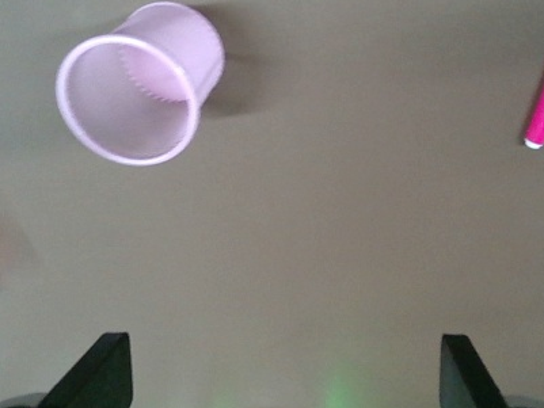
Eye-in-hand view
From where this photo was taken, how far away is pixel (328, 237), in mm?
Roughly 501 mm.

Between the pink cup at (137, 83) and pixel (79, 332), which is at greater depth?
Pixel (79, 332).

